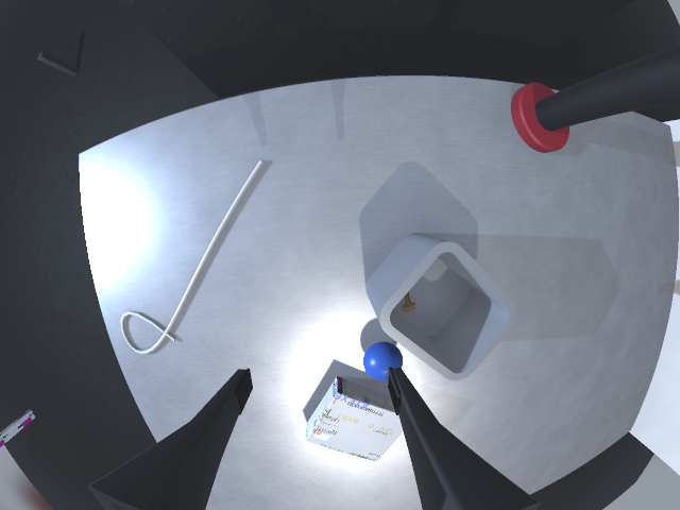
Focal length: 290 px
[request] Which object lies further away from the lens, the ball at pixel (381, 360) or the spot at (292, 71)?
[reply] The spot at (292, 71).
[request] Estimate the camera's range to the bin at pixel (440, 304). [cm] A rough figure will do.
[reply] ~30 cm.
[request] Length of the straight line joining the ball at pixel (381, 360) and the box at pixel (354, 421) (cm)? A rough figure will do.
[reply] ~9 cm.
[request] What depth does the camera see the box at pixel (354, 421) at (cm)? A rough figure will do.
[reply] ~29 cm.
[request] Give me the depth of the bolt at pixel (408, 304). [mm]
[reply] ~291 mm.
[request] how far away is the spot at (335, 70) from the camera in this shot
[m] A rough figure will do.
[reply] ~0.82 m.
